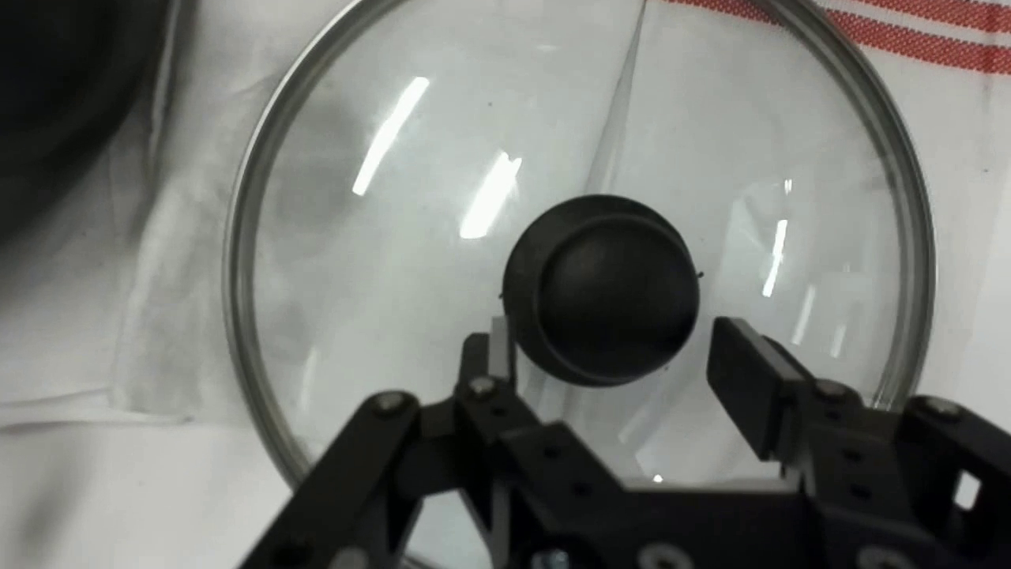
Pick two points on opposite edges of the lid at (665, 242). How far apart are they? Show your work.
Physical size ≈ 24.5 cm
Endpoints: (228, 242), (931, 242)
Size in the image = 931 - 228 = 703 px
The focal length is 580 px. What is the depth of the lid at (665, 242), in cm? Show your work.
Depth = focal length × physical size / size in the image = 580 × 24.5 / 703 = 20.2 cm
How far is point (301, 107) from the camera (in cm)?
20.1
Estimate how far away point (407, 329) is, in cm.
20.8
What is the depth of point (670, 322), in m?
0.157
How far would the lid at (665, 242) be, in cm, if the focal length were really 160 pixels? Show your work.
Depth = focal length × physical size / size in the image = 160 × 24.5 / 703 = 5.6 cm
